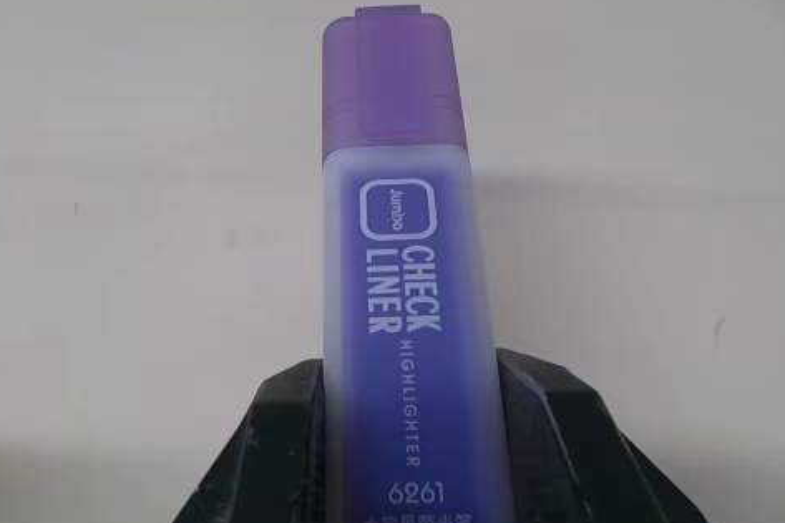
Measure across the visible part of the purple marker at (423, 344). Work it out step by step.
True size ≈ 2.4 cm
Edge pixels: (323, 345), (493, 344)
Size in the image = √((493 − 323)² + (345 − 344)²) = 170 px
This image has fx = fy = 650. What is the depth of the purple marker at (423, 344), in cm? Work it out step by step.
Distance = focal length × true size ÷ size in the image = 650 × 2.4 ÷ 170 = 9.2 cm
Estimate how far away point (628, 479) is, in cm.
6.4
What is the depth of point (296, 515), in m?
0.062
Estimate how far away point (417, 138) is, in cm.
11.0
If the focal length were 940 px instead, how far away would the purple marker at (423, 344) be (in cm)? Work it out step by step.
Distance = focal length × true size ÷ size in the image = 940 × 2.4 ÷ 170 = 13.3 cm
